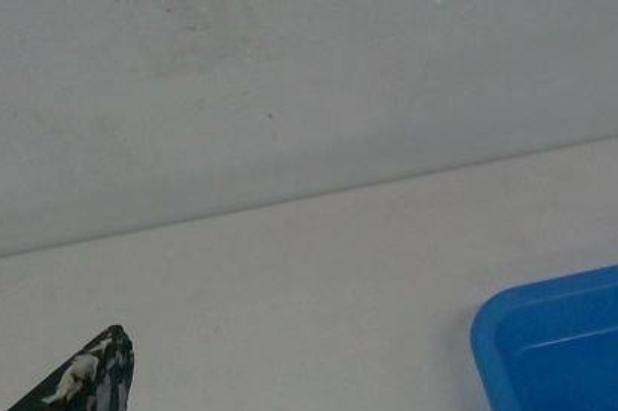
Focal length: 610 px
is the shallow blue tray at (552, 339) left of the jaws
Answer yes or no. No
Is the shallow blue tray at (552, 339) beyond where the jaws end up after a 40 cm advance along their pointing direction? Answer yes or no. No
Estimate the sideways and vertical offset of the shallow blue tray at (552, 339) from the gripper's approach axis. Right: 11.7 cm, then down: 17.3 cm
